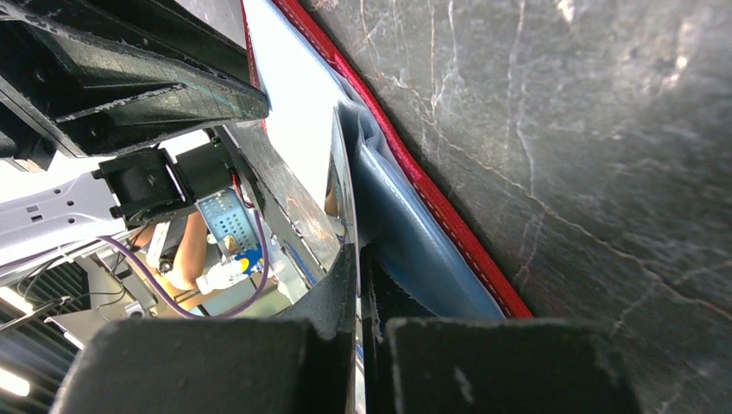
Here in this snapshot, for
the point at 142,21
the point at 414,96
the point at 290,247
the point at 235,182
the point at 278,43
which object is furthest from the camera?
the point at 235,182

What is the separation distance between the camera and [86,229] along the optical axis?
392mm

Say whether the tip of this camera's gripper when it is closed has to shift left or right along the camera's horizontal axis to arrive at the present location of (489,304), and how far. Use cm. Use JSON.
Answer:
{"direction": "right", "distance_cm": 3.1}

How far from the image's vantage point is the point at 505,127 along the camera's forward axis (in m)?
0.07

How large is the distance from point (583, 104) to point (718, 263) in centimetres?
2.6

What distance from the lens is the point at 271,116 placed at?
0.571 feet

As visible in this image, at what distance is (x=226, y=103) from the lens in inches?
6.26

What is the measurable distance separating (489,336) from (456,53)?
53 mm

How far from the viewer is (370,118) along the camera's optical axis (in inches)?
3.98

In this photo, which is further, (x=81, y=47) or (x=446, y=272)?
(x=81, y=47)

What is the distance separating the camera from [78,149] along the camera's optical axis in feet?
0.51

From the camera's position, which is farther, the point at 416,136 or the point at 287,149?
the point at 287,149

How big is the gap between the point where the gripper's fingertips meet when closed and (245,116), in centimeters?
7.9

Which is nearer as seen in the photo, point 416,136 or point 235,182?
point 416,136

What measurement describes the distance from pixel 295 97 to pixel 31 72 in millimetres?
93

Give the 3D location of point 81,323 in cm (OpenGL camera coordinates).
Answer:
(-58.1, -23.6, -76.0)

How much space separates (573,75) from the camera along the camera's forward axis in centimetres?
5.1

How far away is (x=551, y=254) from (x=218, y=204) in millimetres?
838

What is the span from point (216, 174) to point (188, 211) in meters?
0.06

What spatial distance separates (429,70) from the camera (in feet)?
0.25

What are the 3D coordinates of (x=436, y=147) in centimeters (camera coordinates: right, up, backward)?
(1.7, 1.4, -8.7)

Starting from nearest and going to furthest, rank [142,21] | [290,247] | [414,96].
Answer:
[414,96] < [142,21] < [290,247]

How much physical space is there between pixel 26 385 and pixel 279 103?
3.45 meters

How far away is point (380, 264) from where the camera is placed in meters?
0.12

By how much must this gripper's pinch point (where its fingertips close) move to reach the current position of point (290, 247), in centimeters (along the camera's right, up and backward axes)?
(-7.7, -2.4, -24.7)

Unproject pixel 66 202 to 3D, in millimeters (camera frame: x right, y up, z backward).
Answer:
(-305, 6, -379)

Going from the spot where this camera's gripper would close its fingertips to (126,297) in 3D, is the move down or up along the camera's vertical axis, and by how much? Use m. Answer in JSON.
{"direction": "down", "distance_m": 0.197}
